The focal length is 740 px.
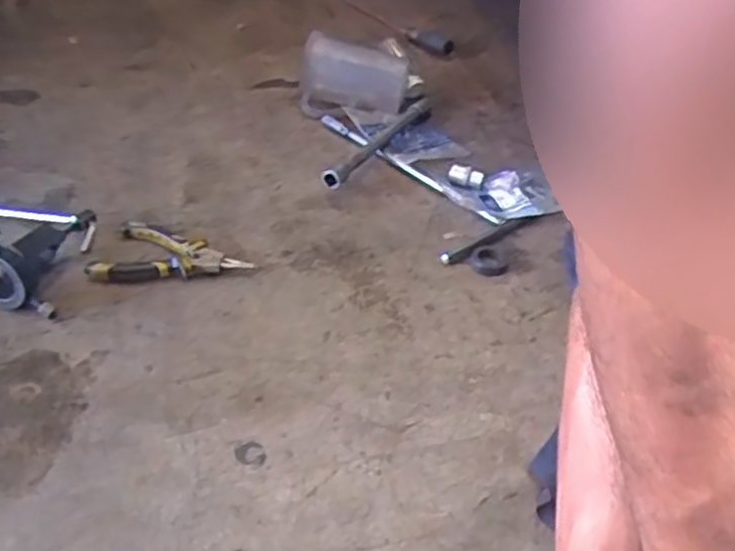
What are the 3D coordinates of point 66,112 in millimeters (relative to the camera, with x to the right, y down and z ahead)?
(-416, -226, 1021)

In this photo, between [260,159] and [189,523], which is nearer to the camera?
[189,523]

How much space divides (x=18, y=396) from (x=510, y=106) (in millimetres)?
770

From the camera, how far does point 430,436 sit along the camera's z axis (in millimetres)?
568

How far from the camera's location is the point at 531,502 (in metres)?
0.525

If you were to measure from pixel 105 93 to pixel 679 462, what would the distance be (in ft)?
3.429

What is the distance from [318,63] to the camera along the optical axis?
3.338 ft

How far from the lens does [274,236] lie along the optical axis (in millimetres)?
775

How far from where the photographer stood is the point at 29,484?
1.711 ft

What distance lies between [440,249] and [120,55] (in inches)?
29.79

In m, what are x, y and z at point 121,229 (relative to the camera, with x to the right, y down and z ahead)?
(-0.258, -0.048, 0.773)

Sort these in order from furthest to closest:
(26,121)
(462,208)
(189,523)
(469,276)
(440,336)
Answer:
(26,121)
(462,208)
(469,276)
(440,336)
(189,523)

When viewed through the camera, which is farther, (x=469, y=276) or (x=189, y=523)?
(x=469, y=276)

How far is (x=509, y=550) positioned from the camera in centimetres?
49.6

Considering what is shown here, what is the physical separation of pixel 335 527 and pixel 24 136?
72.7 cm

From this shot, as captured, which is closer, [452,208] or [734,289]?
[734,289]

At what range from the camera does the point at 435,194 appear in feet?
2.810

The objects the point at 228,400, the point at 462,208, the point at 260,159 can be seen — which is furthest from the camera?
the point at 260,159

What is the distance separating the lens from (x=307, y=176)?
0.879 metres

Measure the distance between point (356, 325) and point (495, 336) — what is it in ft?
0.413

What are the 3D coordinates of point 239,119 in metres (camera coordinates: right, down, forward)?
(-0.177, -0.217, 1.024)

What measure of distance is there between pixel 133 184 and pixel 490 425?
0.530 metres

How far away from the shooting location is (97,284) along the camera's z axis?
0.707 m
